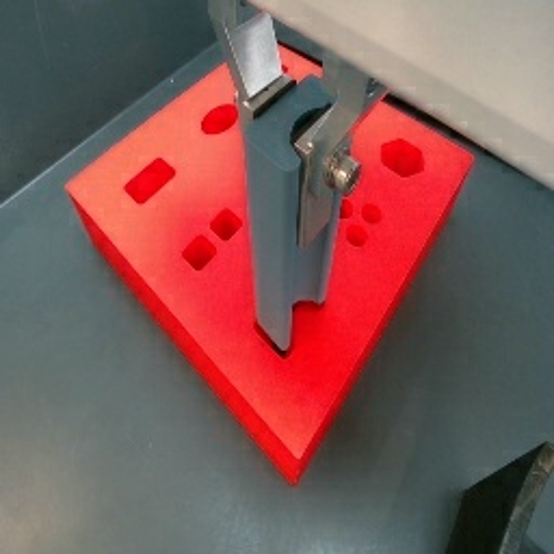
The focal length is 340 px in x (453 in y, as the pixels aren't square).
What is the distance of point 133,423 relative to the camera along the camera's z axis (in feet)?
0.729

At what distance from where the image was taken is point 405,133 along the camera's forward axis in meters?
0.278

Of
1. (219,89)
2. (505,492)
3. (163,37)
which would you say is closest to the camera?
(505,492)

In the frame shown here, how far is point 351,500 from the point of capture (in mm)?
201

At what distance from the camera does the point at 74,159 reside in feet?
1.129

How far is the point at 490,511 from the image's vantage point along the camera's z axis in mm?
161

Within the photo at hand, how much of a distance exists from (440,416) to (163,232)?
0.208 m

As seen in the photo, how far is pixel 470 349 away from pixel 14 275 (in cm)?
36.2

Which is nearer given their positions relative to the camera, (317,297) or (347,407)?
(317,297)

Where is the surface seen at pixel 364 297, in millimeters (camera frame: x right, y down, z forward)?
(57, 10, 206)

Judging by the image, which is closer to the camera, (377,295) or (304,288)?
(304,288)

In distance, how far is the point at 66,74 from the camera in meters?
0.326

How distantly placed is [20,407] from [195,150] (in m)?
0.185

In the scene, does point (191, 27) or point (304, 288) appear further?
point (191, 27)

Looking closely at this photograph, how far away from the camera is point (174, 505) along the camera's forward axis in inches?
7.87

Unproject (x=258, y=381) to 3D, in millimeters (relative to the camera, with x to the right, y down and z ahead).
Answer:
(-7, 43, 183)

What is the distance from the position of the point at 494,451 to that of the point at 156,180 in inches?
11.06

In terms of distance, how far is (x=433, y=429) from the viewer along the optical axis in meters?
0.219

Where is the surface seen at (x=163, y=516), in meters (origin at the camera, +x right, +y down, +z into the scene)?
(-0.063, 0.106, 0.197)

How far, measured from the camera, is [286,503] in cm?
20.0

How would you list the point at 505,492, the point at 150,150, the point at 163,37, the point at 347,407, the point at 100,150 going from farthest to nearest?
the point at 163,37, the point at 100,150, the point at 150,150, the point at 347,407, the point at 505,492

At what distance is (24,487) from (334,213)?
221 millimetres

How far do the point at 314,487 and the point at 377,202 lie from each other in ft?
0.494
